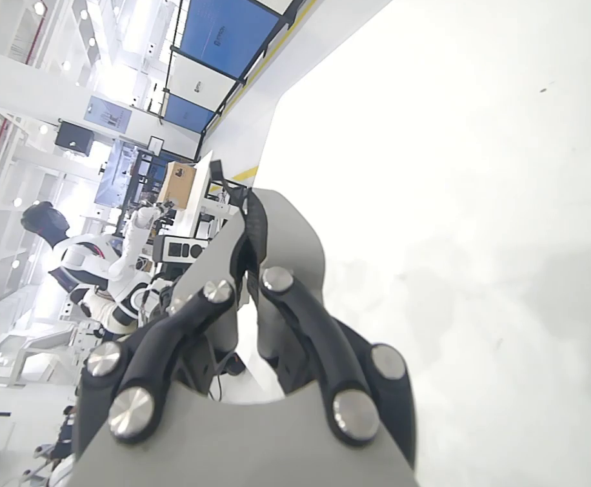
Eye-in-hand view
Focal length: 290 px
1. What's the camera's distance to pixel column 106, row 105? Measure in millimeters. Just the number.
3740
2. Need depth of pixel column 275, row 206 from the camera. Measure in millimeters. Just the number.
112
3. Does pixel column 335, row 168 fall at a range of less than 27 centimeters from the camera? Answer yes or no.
no
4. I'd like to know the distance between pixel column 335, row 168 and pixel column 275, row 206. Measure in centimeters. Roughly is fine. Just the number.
33
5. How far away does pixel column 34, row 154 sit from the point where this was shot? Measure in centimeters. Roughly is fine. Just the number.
402
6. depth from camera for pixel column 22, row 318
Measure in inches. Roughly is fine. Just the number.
173
